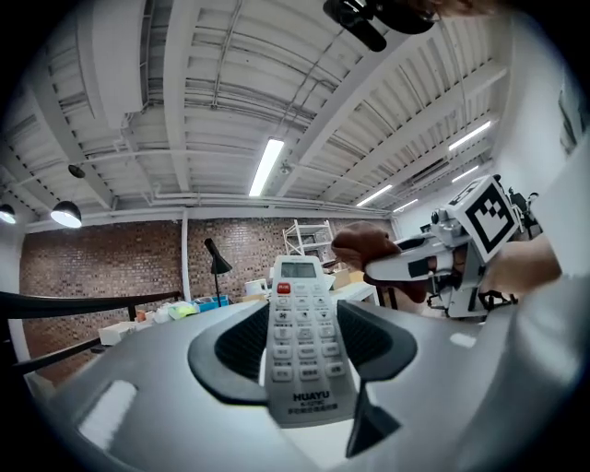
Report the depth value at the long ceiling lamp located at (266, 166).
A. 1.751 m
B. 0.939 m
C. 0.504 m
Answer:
A.
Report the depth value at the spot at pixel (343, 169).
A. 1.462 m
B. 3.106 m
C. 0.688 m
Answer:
B.
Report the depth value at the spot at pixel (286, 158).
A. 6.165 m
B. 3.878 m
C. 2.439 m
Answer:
C.
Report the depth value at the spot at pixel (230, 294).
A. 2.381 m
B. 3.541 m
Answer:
A.
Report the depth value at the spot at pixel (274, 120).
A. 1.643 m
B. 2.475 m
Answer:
A.
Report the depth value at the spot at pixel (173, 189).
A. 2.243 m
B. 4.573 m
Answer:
A.
